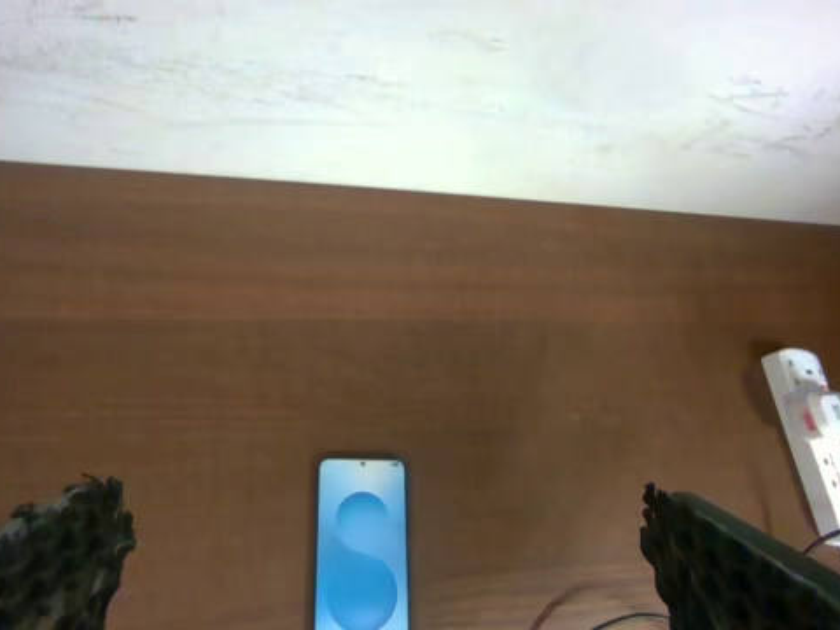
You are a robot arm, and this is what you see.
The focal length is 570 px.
Operator: Is the phone within a radius of 20 cm around the gripper fingertips?
Robot: No
